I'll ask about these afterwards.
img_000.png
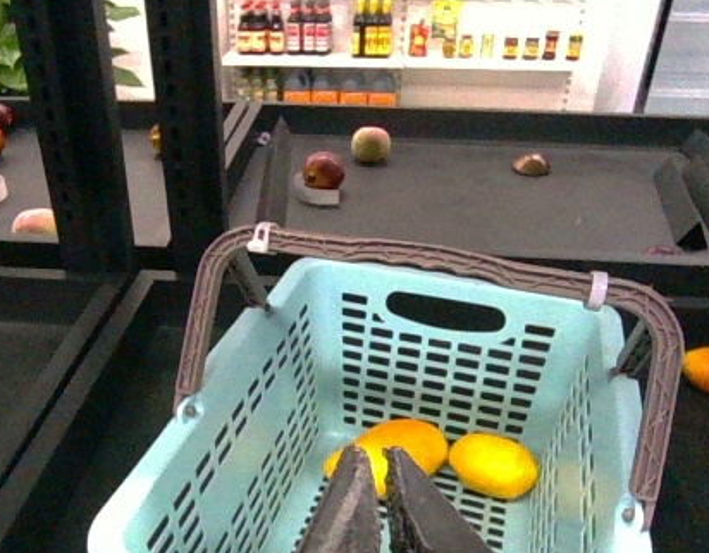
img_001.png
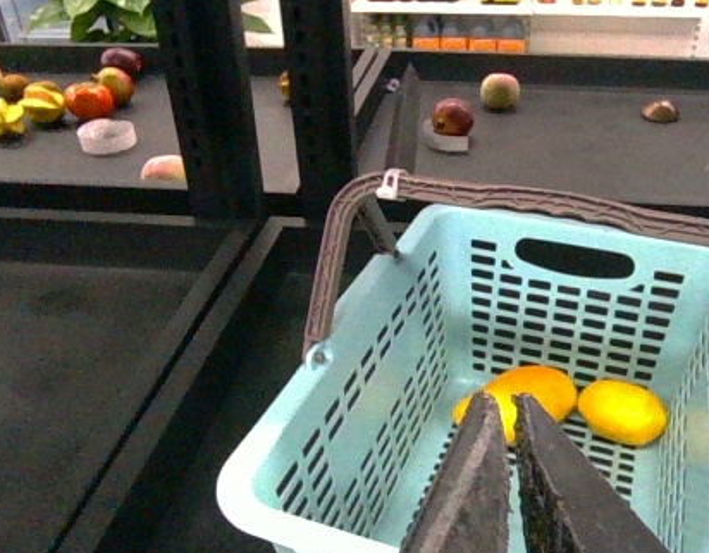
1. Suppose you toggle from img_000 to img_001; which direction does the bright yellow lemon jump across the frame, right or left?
Right
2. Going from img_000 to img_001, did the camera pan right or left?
Left
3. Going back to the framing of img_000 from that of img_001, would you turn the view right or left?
Right
